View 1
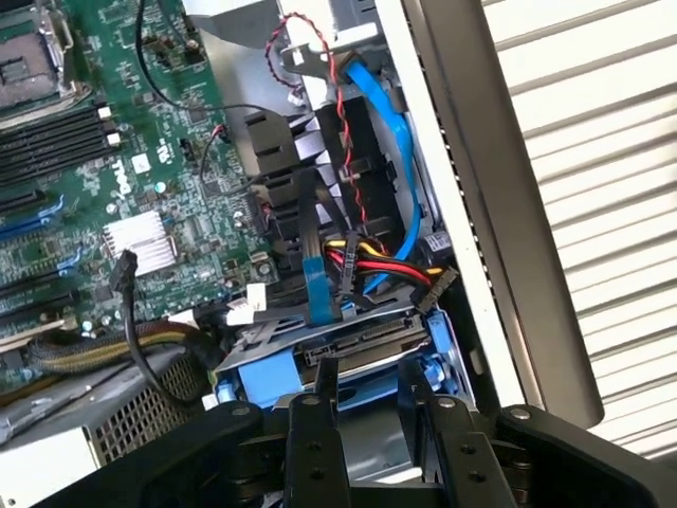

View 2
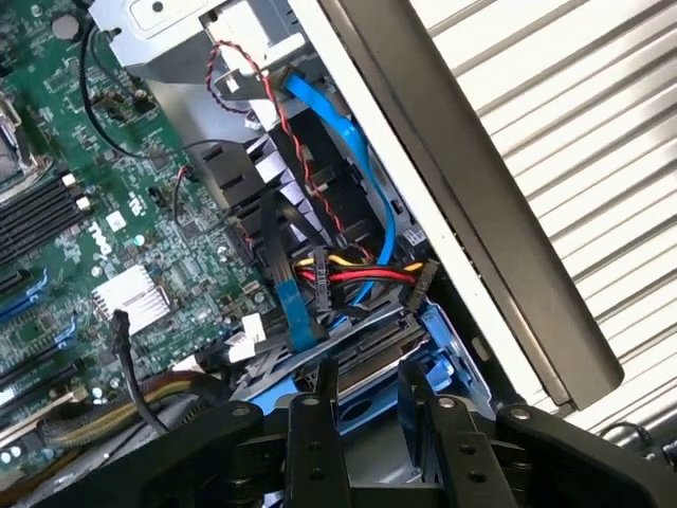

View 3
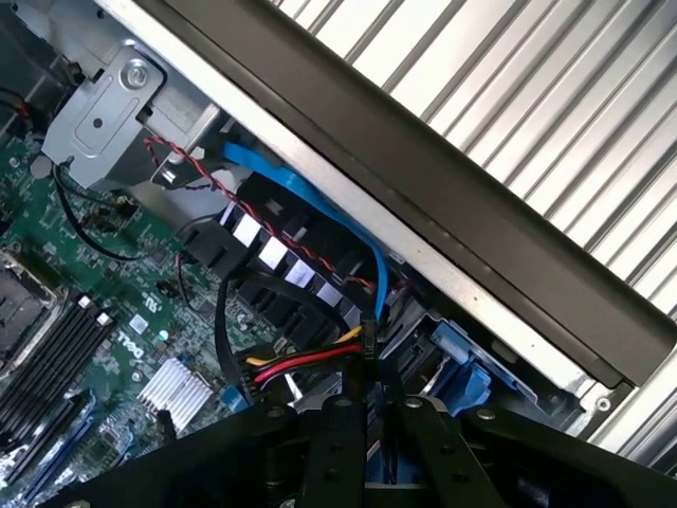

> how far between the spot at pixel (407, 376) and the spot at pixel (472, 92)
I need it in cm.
25.1
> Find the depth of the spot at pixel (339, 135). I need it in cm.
16.5
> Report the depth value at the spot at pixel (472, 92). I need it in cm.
33.2
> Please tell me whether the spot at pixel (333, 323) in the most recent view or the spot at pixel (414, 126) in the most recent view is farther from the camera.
spot at pixel (333, 323) in the most recent view
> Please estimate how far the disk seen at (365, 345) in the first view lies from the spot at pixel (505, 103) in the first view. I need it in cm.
12.8
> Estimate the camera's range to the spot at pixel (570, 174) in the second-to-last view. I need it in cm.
35.6
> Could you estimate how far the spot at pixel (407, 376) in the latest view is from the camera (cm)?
18.1
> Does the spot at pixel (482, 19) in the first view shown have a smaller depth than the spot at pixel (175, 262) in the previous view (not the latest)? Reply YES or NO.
YES
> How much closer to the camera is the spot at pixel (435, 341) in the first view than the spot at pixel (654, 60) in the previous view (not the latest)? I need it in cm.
15.7
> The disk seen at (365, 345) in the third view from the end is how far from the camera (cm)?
20.3
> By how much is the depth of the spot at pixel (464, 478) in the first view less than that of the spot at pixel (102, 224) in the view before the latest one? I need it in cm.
25.2
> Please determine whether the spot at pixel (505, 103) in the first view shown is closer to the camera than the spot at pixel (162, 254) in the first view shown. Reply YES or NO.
YES
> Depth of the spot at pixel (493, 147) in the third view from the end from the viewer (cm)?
18.0
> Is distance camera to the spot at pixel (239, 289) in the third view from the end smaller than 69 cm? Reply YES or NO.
YES
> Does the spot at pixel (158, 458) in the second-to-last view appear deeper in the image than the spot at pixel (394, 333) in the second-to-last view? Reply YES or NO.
NO
